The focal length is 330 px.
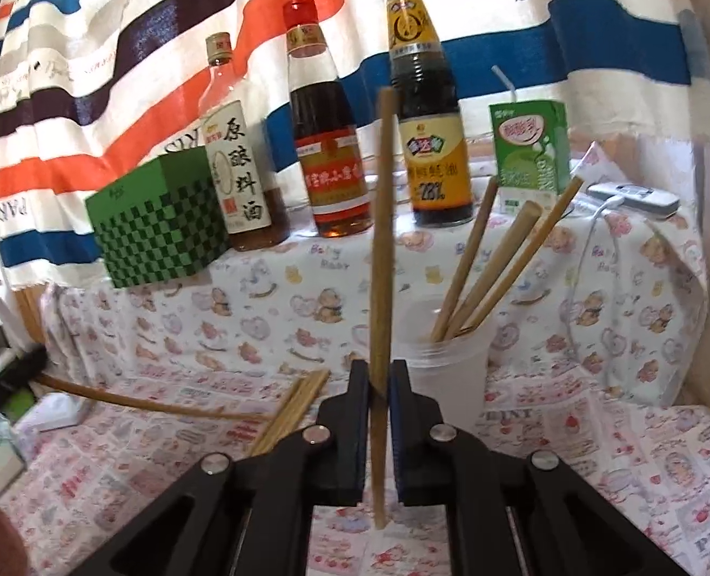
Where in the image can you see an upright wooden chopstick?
(382, 244)

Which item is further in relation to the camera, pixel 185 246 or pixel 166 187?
pixel 185 246

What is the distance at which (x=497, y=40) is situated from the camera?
0.230 meters

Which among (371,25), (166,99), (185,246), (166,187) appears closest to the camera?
(371,25)

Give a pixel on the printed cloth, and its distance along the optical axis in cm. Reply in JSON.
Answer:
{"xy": [623, 460], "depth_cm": 15.8}

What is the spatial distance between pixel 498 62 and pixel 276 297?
0.329 m

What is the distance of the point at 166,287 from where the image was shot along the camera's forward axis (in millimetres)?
365

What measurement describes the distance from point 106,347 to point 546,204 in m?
0.693

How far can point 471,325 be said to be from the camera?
208 millimetres

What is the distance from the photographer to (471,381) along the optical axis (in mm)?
223

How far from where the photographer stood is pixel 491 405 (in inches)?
10.44

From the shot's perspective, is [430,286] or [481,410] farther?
[430,286]

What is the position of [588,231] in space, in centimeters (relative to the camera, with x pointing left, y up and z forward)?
(-20.4, 4.9, 23.5)

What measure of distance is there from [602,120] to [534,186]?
9.3cm

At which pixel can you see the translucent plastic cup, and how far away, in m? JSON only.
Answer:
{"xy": [442, 352], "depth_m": 0.201}

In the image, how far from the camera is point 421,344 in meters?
0.204

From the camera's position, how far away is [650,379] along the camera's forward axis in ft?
0.871

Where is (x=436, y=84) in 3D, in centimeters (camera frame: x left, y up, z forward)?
(-6.5, 16.9, 23.1)

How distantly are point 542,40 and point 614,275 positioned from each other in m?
0.239

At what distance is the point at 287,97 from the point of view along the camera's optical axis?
0.981 ft
